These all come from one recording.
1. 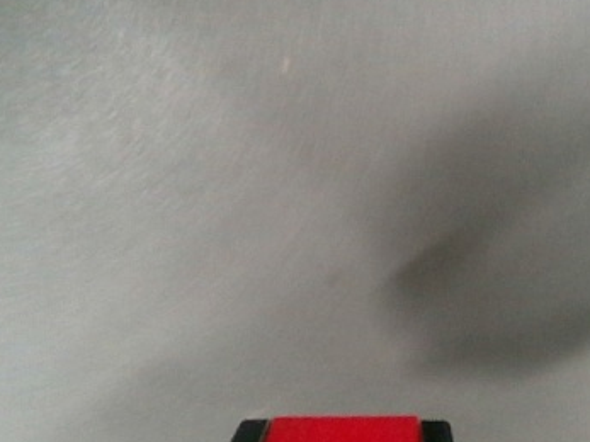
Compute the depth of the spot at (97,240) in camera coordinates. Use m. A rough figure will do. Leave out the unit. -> 0.19
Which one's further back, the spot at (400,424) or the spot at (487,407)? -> spot at (487,407)
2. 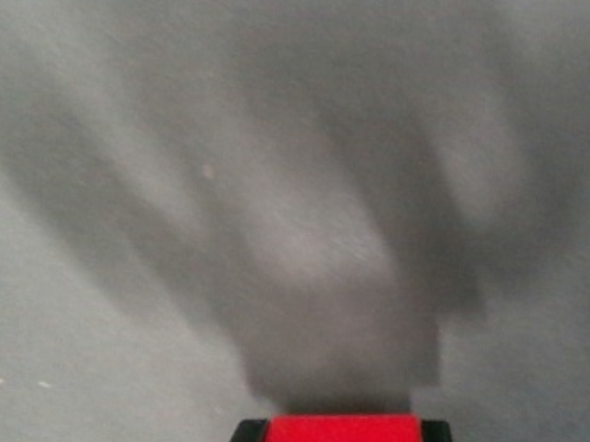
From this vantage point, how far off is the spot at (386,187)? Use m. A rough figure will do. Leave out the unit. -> 0.15
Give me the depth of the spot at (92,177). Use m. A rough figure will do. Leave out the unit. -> 0.15
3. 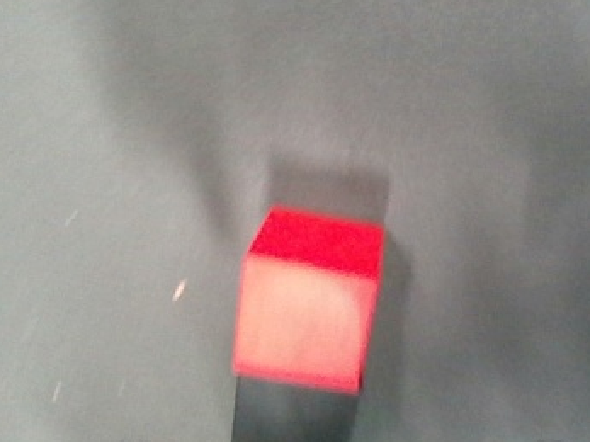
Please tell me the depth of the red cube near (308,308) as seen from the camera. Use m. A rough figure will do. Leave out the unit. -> 0.16
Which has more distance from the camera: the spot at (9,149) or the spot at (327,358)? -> spot at (9,149)
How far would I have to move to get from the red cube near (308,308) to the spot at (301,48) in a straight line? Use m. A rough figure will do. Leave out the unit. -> 0.07
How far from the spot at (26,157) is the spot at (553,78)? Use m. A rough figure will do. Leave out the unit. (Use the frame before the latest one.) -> 0.12
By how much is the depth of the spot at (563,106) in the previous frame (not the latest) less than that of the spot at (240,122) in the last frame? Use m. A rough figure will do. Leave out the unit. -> 0.04
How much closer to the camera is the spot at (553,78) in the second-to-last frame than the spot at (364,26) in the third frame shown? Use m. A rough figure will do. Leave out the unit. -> 0.03
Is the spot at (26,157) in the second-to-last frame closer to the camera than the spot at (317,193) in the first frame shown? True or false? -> true
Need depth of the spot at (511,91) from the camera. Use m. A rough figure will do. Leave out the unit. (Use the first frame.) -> 0.16
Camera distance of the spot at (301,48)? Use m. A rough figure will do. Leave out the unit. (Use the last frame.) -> 0.18
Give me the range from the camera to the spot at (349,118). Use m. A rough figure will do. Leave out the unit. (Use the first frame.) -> 0.17
